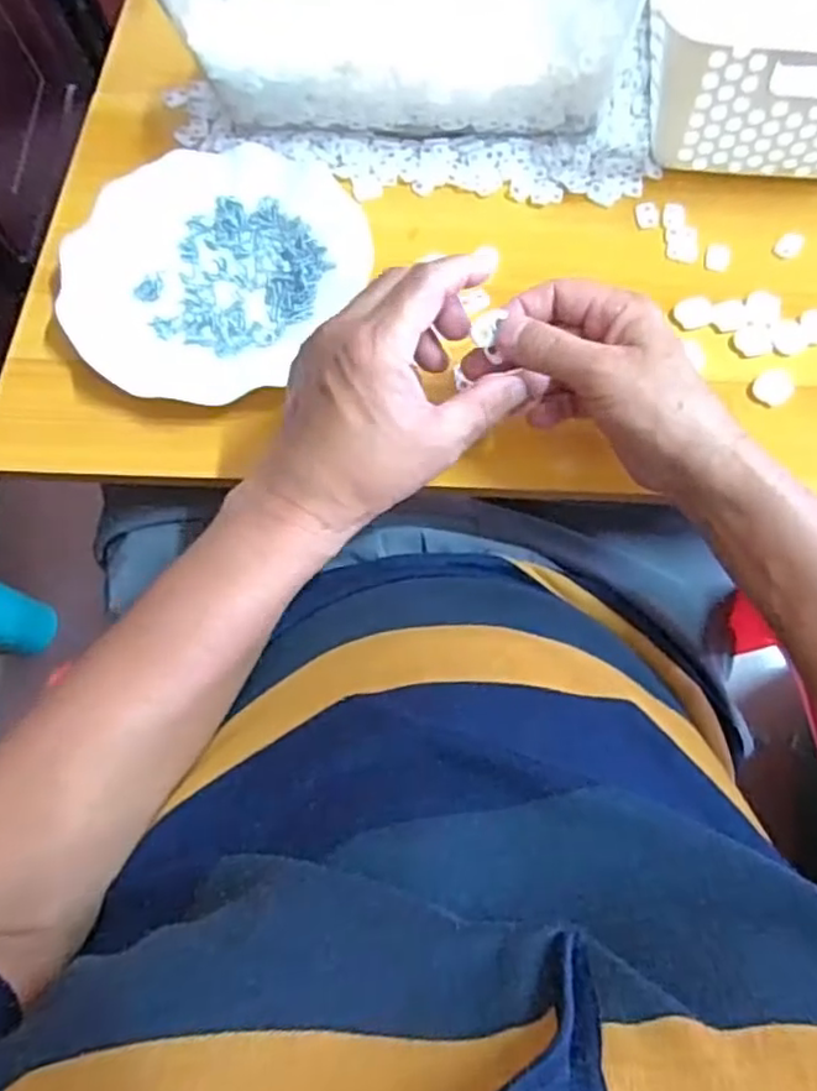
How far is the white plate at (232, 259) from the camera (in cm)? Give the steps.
Edge pixels: (57, 267), (373, 267)
True span: about 20.0 cm
Span in pixels = 373 - 57 = 316 px
Focal length: about 770 px
Depth = focal length * true span / span in pixels = 770 * 20.0 / 316 = 48.7 cm
